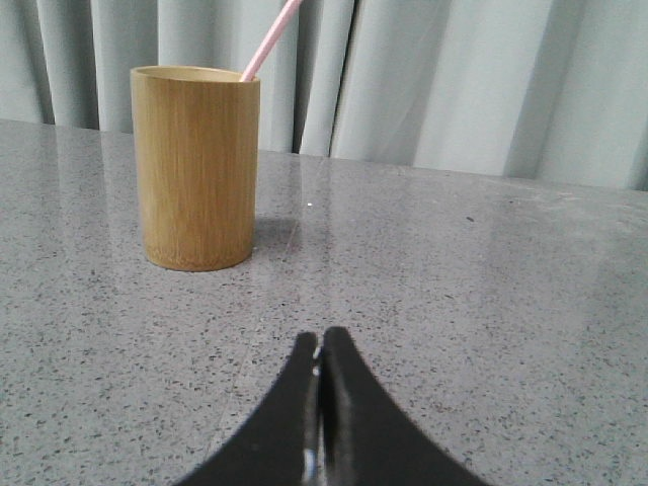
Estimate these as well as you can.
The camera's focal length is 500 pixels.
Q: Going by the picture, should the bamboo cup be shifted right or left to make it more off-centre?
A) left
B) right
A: A) left
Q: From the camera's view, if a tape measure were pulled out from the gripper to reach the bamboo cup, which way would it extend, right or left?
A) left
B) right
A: A) left
